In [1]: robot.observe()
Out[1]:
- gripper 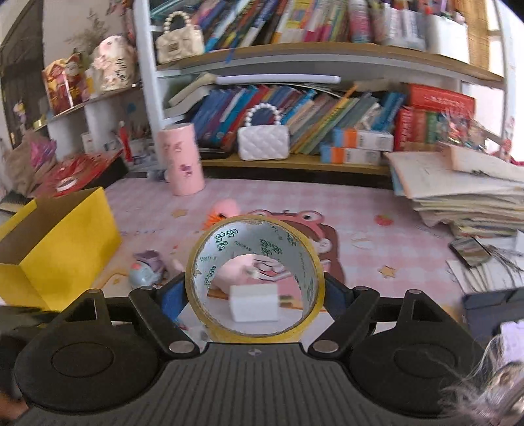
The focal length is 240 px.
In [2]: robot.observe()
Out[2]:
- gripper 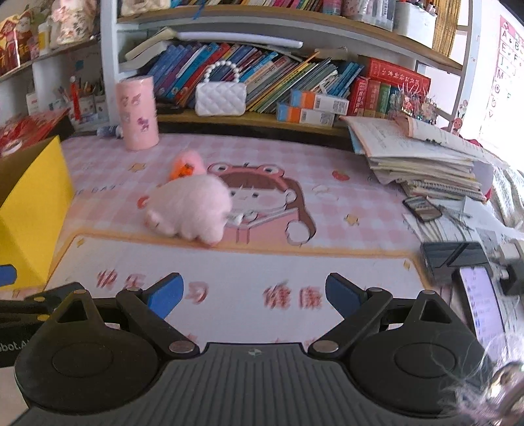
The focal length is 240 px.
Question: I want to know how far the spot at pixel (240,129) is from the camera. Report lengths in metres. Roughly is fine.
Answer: 0.60 m

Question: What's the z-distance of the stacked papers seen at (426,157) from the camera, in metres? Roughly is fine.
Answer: 0.37 m

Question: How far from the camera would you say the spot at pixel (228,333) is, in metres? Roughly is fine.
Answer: 0.22 m

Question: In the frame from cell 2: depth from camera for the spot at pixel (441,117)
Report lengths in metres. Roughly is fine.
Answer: 0.54 m

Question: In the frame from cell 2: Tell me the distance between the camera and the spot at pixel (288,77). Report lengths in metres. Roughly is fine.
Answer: 0.55 m

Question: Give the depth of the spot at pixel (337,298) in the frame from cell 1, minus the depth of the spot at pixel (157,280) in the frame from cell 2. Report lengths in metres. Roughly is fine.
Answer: -0.16 m

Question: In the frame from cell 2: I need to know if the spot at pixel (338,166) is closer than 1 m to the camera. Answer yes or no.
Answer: Yes

